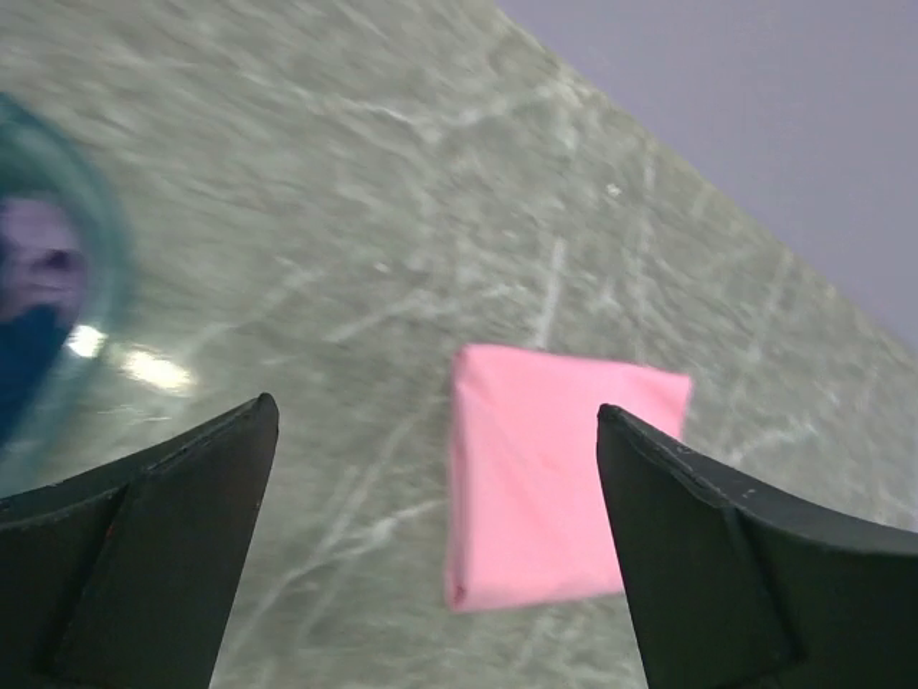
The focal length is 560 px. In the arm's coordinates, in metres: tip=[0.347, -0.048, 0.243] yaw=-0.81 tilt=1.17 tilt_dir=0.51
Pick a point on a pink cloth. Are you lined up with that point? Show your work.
Pink cloth: at (531, 538)
Where the gripper would land, going straight down: (260, 444)
Gap right in the image ≈ 0.185 m
Gap up in the image ≈ -0.061 m
Image right, in the arm's axes = (cos(yaw), sin(yaw)) = (cos(-0.81), sin(-0.81)) = (0.689, -0.724)
Image up, in the arm's axes = (-sin(yaw), cos(yaw)) = (0.724, 0.689)
Move = gap right * image right + gap up * image up = 0.185 * (0.689, -0.724) + (-0.061) * (0.724, 0.689) = (0.083, -0.176) m
New position = tip + move = (0.347, -0.048) + (0.083, -0.176) = (0.430, -0.224) m
Length of the move = sqrt(0.083^2 + (-0.176)^2) = 0.195 m
Lined up (within 0.02 m)? 0.195 >= 0.02, so no
